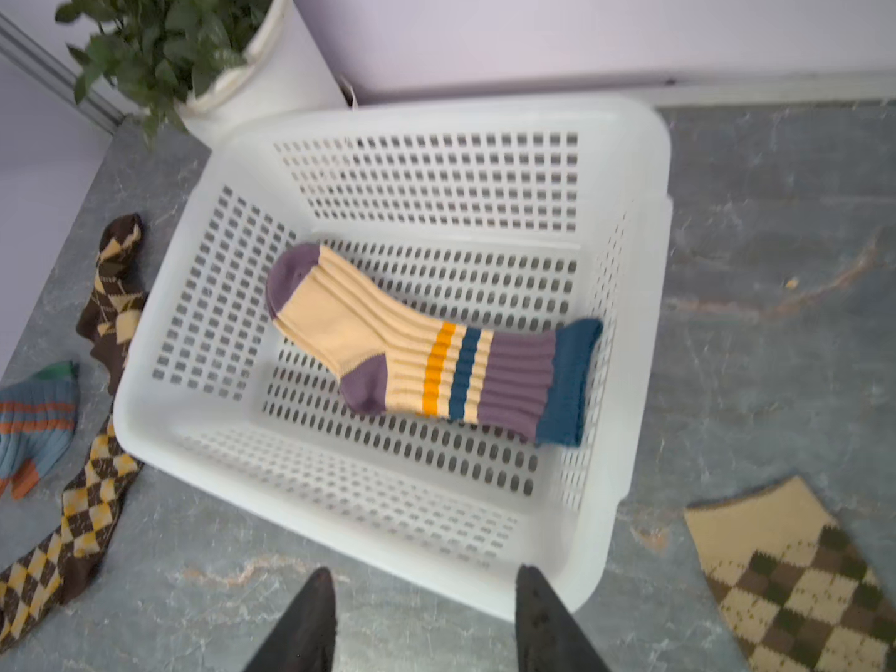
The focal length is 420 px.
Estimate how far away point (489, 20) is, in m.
0.339
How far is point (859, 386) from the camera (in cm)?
25.0
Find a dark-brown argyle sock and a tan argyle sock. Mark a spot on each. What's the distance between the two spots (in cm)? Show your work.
Dark-brown argyle sock: pixel (52, 573), depth ≈ 43.3 cm
Tan argyle sock: pixel (826, 639), depth ≈ 22.5 cm
Gap in the image plane ≈ 59.9 cm
Depth gap = 43.3 - 22.5 = 20.8 cm
Straight-line distance = √(gap in the image plane² + depth gap²) = √(59.9² + 20.8²) = 63.4 cm
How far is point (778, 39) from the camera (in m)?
0.287
